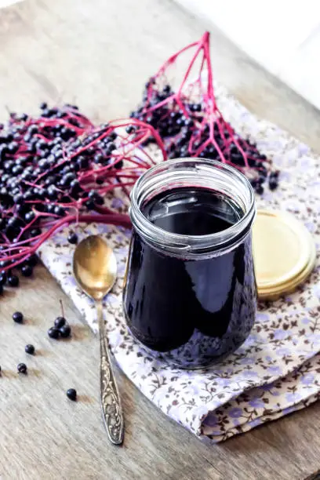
true width of the spoon bowl:
26 millimetres
camera-to-gold metal lid distance:
596 millimetres
Euclidean distance the glass jar seen at (189,265) to the elderberry cluster seen at (198,136):
176 millimetres
width of the glass jar in scene:
63 millimetres
